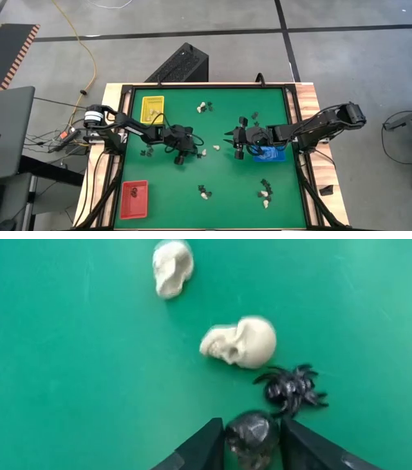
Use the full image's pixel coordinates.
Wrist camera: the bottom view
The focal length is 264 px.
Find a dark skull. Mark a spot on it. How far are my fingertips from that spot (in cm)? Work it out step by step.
Where the fingertips would meet: at (251, 431), depth ≈ 11.0 cm
Dark skull: at (251, 441), depth ≈ 9.6 cm
Ahead = object depth − fingertip depth = 9.6 − 11.0 = -1.4 cm
Right of the fingertips ≈ -0.1 cm
Down from the fingertips ≈ 0.2 cm
Total distance = √(ahead² + right² + down²) = √((-1.4)² + (-0.1)² + 0.2²) = 1.4 cm
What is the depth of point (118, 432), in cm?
11.4
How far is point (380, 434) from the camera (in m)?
0.10
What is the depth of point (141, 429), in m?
0.11
